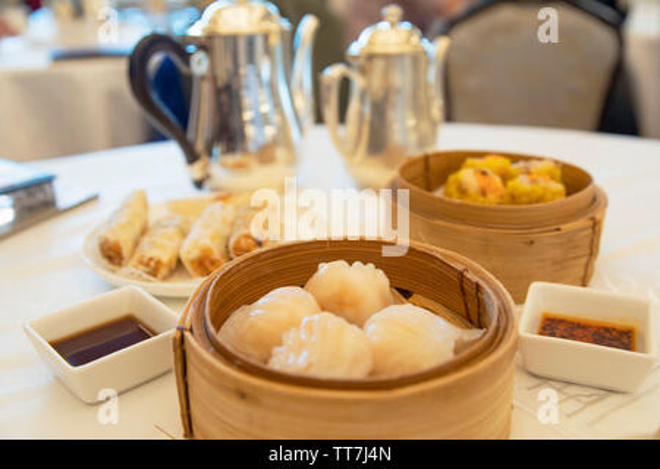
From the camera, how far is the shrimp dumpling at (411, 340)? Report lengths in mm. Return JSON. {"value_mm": 455}
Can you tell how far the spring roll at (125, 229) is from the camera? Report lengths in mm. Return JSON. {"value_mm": 663}
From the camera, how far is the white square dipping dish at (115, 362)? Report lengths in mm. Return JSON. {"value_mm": 503}
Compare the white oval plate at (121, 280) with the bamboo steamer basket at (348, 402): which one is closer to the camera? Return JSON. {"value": "bamboo steamer basket"}
